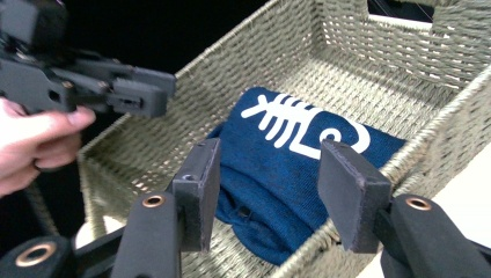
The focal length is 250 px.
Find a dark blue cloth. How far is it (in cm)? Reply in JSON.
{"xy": [271, 207], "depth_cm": 22.8}
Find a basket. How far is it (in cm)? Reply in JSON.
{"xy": [394, 72], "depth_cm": 33.1}
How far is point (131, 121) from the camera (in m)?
0.308
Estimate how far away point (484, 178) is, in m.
0.226
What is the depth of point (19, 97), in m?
0.183
